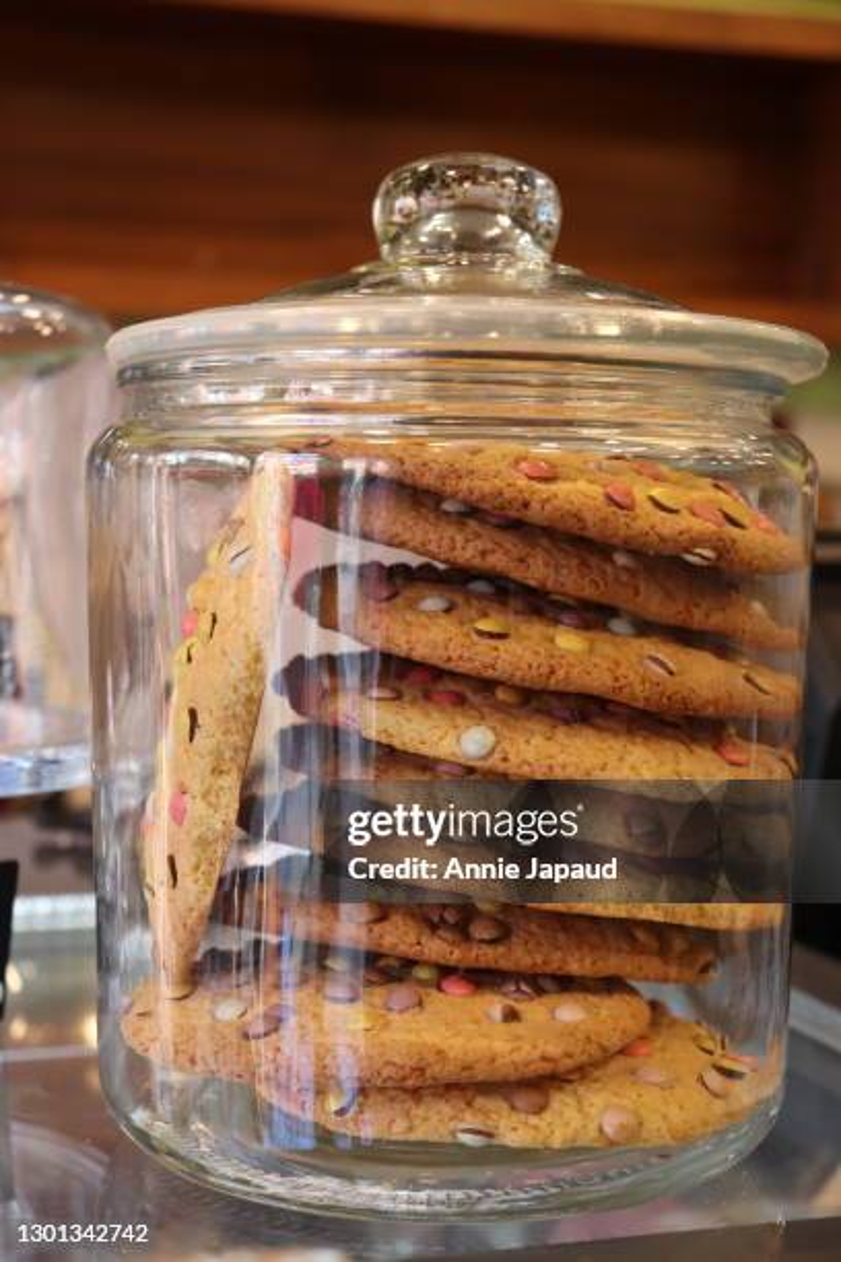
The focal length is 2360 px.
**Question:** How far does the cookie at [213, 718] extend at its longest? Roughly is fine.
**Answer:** 5 inches

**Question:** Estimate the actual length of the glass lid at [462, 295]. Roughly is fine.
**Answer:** 7 inches

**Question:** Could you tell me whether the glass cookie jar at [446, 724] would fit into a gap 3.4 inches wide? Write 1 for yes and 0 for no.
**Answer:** 0

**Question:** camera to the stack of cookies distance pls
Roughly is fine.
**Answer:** 22 inches

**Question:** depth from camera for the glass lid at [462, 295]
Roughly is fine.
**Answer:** 22 inches

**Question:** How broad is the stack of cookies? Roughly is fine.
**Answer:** 6 inches

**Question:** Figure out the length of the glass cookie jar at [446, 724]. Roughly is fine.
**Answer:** 10 inches

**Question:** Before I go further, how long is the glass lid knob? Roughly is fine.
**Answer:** 2 inches

